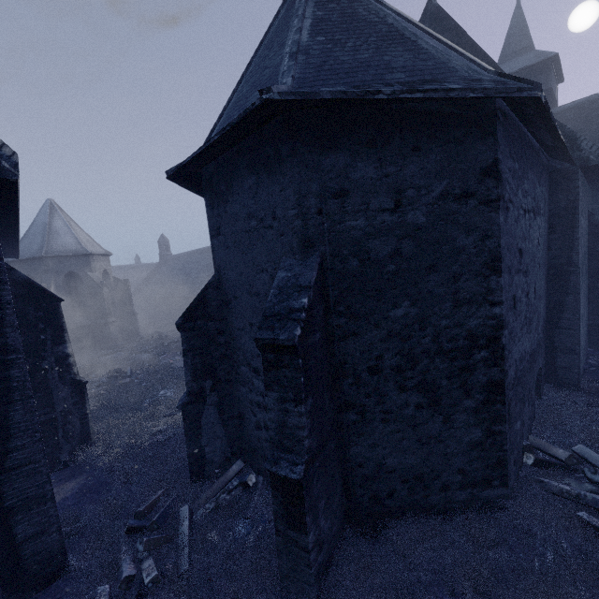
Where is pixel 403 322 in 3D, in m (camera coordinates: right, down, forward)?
(1.74, 0.38, 5.00)

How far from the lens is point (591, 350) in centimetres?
1166

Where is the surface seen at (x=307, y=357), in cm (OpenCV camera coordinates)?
(11, 83, 427)

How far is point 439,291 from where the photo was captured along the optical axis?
497 cm

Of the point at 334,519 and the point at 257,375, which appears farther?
the point at 257,375

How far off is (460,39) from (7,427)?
15.6 metres

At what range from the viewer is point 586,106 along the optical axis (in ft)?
48.9

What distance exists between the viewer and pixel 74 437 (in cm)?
872

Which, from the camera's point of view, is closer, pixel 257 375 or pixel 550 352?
pixel 257 375

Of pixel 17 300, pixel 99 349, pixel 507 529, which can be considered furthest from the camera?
pixel 99 349

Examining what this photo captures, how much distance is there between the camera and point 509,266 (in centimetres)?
539

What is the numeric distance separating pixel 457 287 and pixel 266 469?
13.5 ft

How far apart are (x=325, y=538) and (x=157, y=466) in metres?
5.27

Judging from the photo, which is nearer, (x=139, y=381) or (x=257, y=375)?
(x=257, y=375)

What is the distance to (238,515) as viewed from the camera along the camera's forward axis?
609 cm

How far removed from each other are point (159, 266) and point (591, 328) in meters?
54.4

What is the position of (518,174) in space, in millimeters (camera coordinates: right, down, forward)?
(4317, -2457, 5891)

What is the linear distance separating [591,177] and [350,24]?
986 centimetres

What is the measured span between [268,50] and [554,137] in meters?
6.11

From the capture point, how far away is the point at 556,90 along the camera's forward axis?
1927cm

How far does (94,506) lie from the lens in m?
6.82

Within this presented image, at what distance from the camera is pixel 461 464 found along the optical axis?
5332 mm

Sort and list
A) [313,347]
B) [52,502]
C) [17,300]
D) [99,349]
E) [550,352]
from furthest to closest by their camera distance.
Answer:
1. [99,349]
2. [550,352]
3. [17,300]
4. [52,502]
5. [313,347]
